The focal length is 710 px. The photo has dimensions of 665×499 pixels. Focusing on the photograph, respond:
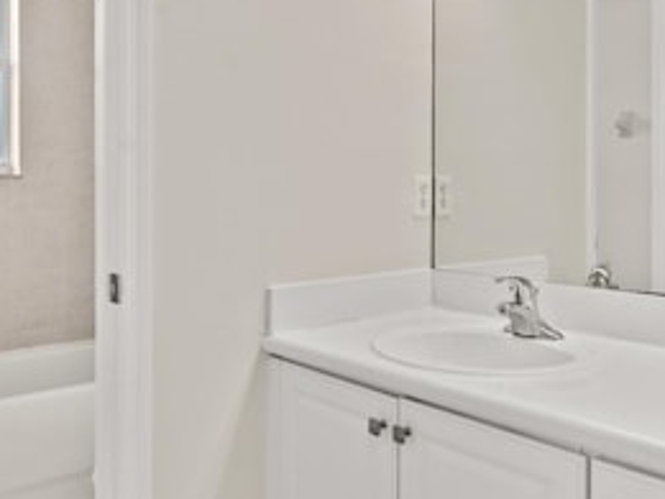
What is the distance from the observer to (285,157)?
1688 millimetres

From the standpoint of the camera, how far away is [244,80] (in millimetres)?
1603

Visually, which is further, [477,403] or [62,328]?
[62,328]

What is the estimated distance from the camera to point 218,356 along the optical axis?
162 cm

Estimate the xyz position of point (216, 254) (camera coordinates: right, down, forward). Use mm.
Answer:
(-251, 7, 1594)

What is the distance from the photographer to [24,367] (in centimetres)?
313

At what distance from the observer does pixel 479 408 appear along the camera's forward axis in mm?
1189

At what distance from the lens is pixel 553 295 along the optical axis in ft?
5.80

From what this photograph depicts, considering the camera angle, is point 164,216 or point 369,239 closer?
point 164,216

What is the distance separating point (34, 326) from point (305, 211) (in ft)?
6.74

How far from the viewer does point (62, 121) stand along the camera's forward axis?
3.35m

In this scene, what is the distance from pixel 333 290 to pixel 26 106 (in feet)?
6.94

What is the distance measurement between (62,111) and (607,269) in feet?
8.63

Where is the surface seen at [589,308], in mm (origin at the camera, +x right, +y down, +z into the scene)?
(624, 139, 1690)

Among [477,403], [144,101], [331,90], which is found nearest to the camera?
[477,403]

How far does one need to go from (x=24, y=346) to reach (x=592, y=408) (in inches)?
110

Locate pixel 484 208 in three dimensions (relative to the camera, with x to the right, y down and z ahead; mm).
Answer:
(426, -116, 1939)

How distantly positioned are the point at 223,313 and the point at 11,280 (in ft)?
6.49

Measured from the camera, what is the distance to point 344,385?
1483 millimetres

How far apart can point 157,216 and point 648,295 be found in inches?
42.9

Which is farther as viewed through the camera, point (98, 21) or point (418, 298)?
point (418, 298)

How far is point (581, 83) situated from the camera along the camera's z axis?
1715 millimetres

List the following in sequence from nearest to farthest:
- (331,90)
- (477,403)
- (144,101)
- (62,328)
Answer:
1. (477,403)
2. (144,101)
3. (331,90)
4. (62,328)
